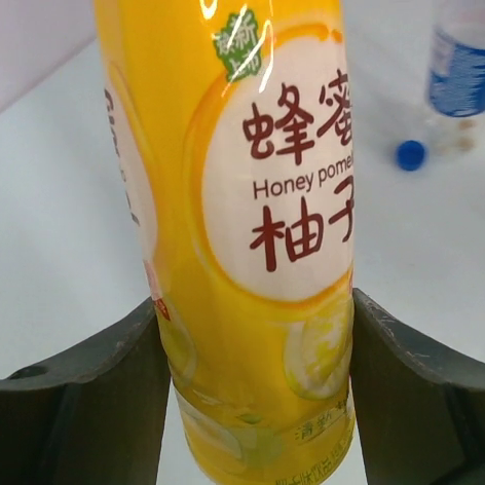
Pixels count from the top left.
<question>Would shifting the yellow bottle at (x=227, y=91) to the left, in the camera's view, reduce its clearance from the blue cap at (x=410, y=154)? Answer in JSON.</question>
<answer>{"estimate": "no"}</answer>
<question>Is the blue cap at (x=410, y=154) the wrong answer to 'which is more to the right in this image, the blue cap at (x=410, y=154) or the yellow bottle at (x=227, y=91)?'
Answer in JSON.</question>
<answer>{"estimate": "no"}</answer>
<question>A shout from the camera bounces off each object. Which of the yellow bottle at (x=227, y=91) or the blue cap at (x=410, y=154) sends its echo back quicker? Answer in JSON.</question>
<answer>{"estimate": "the yellow bottle"}</answer>
